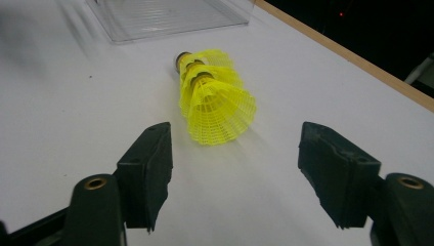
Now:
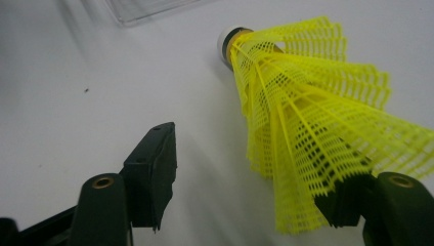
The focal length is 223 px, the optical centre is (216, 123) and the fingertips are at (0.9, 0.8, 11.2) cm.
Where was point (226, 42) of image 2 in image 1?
[177, 59]
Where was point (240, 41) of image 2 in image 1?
[184, 58]
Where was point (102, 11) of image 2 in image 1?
[100, 33]
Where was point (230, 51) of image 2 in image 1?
[180, 64]
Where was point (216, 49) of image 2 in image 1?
[172, 63]
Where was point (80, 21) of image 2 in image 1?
[84, 37]
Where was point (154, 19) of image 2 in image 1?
[135, 42]
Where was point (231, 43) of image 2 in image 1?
[180, 60]
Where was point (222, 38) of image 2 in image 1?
[175, 57]
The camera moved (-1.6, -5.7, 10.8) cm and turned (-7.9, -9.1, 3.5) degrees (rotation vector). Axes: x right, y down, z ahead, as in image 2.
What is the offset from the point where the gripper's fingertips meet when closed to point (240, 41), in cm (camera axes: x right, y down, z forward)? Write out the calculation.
In image 1: (184, 58)
Lens distortion: small
Without the rotation = (184, 58) rotated by (7.9, 9.1, -3.5) degrees = (214, 25)
Shift in x = 214 - 240 = -26 px
Pixels from centre = 214 - 216 = -2 px
Depth = (focal length × move right - pixels from centre × move ahead) / shift = (223 × (-1.6) - (-2) × 10.8) / (-26) = (-356.8 - (-21.6)) / (-26) = -335.2 / (-26) = 12.9 cm
Right of the camera = (x - centre x) × depth / focal length = (240 - 216) × 12.9 / 223 = 1.4 cm
Down from the camera = (y - centre y) × depth / focal length = (41 - 123) × 12.9 / 223 = -4.7 cm
From the fingertips = (right, down, depth) - fingertips = (1.4, -4.7, 12.9) - (0.9, 0.8, 11.2) = (0.5, -5.5, 1.7) cm
Between the fingers? no
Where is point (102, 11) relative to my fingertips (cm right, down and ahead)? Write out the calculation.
In image 1: (100, 33)
Lens distortion: small
Without the rotation = (100, 33) rotated by (7.9, 9.1, -3.5) degrees = (130, 9)
Shift in x = 130 - 102 = 28 px
Pixels from centre = 130 - 216 = -86 px
Depth = (focal length × move right - pixels from centre × move ahead) / shift = (223 × (-1.6) - (-86) × 10.8) / 28 = (-356.8 - (-928.8)) / 28 = 572 / 28 = 20.4 cm
Right of the camera = (x - centre x) × depth / focal length = (102 - 216) × 20.4 / 223 = -10.4 cm
Down from the camera = (y - centre y) × depth / focal length = (11 - 123) × 20.4 / 223 = -10.2 cm
From the fingertips = (right, down, depth) - fingertips = (-10.4, -10.2, 20.4) - (0.9, 0.8, 11.2) = (-11.3, -11.0, 9.2) cm
Between the fingers? no
